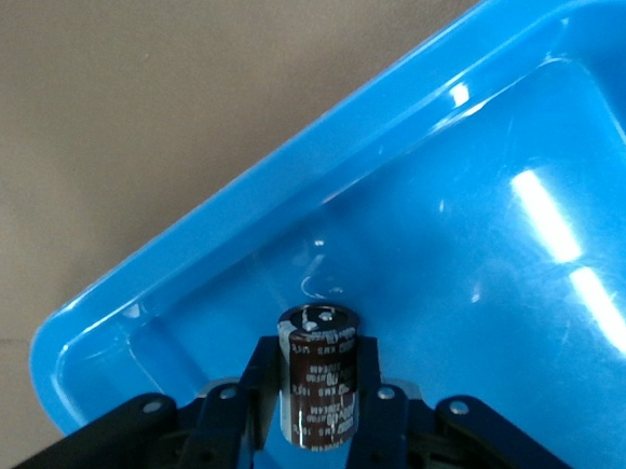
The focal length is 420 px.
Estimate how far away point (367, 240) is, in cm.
15.5
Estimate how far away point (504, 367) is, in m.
0.161
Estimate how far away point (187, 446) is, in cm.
8.8
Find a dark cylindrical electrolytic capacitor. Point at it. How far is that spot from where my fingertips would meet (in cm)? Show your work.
Where the fingertips would meet: pixel (317, 376), depth ≈ 16.4 cm
Dark cylindrical electrolytic capacitor: pixel (315, 385), depth ≈ 14.6 cm
Forward = object depth - fingertip depth = 14.6 - 16.4 = -1.8 cm
Right of the fingertips ≈ 0.1 cm
Down from the fingertips ≈ -0.4 cm
Distance = sqrt(forward^2 + right^2 + down^2) = sqrt((-1.8)^2 + 0.1^2 + (-0.4)^2) = 1.8 cm
